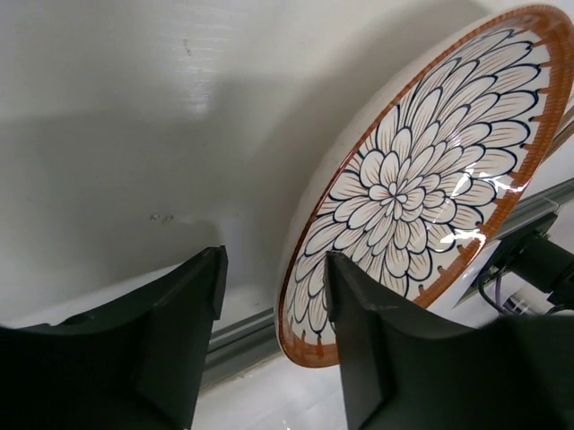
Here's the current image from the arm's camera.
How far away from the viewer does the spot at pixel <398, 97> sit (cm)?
Approx. 10 centimeters

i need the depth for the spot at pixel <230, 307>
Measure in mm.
Approx. 184 millimeters

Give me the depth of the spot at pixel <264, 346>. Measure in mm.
Approx. 224 millimeters

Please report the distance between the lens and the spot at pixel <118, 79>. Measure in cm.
Approx. 9 centimeters

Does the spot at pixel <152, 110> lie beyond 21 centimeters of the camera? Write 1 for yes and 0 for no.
0

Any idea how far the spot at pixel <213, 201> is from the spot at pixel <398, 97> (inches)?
Approx. 3 inches

